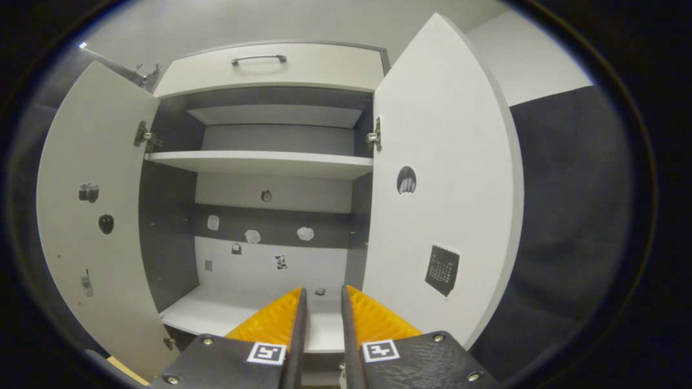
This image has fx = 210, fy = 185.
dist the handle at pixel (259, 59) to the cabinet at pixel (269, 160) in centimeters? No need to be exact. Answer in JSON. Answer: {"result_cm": 25}
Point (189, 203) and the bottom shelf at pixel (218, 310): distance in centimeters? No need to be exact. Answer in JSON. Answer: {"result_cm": 37}
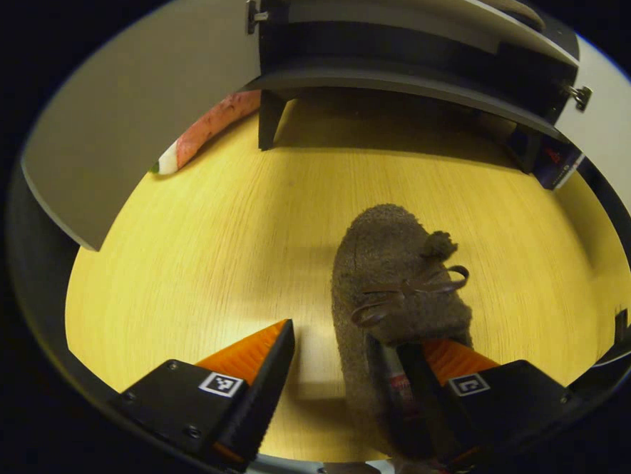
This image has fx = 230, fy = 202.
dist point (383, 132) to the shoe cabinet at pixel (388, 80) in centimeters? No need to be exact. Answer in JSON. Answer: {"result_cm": 14}
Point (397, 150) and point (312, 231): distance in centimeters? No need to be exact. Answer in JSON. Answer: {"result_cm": 20}
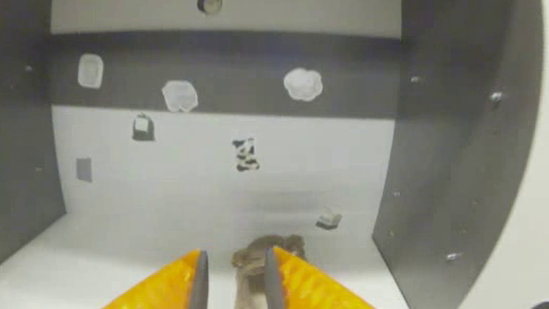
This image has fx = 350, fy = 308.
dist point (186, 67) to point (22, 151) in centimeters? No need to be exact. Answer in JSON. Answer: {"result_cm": 26}
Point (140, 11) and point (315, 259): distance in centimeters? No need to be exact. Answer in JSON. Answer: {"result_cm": 44}
